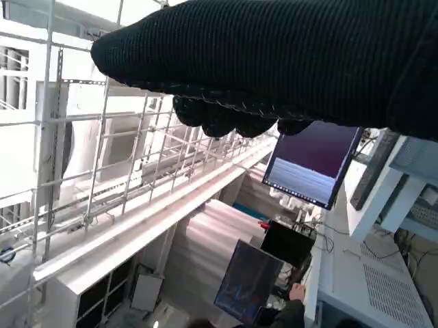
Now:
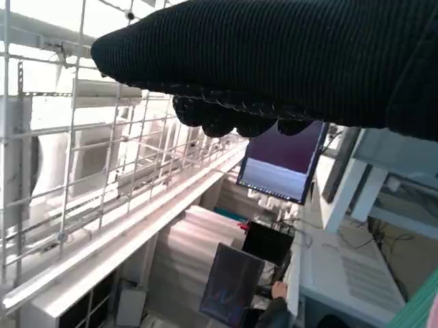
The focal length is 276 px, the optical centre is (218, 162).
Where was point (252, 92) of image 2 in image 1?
on the gripper
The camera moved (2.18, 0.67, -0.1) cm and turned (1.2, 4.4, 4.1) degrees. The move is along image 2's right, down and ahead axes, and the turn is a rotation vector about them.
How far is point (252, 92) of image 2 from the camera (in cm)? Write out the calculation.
In image 1: it moves with the camera, so can't triangulate
Estimated depth ≈ 6.6 cm
